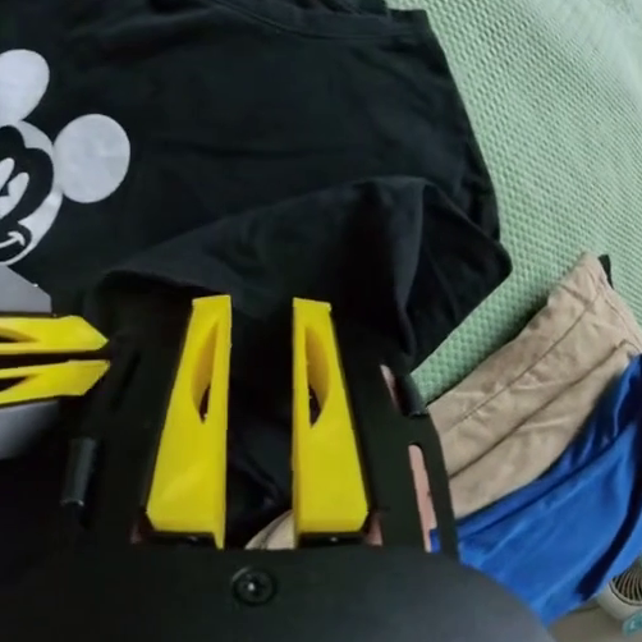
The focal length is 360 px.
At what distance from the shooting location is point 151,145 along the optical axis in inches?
6.59

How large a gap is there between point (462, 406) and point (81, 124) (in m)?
0.30

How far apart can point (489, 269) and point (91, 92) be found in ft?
0.88

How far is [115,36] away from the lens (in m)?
0.14

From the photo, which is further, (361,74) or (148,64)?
(361,74)

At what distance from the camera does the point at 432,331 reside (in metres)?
0.23

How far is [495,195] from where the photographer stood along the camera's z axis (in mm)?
230

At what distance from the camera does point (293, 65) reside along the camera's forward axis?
0.17m

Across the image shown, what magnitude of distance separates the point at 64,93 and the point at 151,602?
23.2 centimetres

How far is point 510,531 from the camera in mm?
187

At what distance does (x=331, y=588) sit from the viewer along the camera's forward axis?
4.6 centimetres

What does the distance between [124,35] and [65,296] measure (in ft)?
0.51

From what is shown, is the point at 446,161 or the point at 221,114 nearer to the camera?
the point at 221,114

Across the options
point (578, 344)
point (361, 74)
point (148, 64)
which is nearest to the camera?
point (148, 64)

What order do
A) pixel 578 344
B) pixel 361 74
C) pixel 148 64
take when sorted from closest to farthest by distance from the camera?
1. pixel 148 64
2. pixel 361 74
3. pixel 578 344

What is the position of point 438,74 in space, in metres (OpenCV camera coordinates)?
(0.081, -0.157, 0.196)

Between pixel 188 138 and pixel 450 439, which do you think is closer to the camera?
pixel 188 138

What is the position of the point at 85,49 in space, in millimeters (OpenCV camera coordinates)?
(-128, -156, 137)

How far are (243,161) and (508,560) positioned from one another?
0.30 metres

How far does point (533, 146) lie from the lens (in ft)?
0.80

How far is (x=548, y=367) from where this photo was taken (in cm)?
22.4

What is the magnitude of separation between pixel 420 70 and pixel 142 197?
0.19 meters

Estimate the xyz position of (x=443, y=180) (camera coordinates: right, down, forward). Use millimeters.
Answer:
(81, -89, 216)
